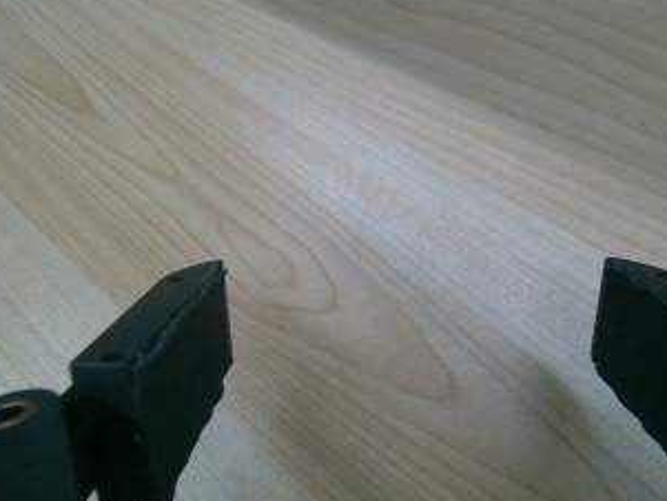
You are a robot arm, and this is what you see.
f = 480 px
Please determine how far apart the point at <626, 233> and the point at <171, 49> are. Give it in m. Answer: roughly 0.176 m
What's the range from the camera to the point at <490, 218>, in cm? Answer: roughly 13.9 cm
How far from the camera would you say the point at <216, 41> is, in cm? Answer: roughly 19.3 cm
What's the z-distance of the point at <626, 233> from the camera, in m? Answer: roughly 0.132 m
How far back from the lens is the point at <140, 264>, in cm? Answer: roughly 14.8 cm
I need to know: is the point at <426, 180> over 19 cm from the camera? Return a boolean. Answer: false
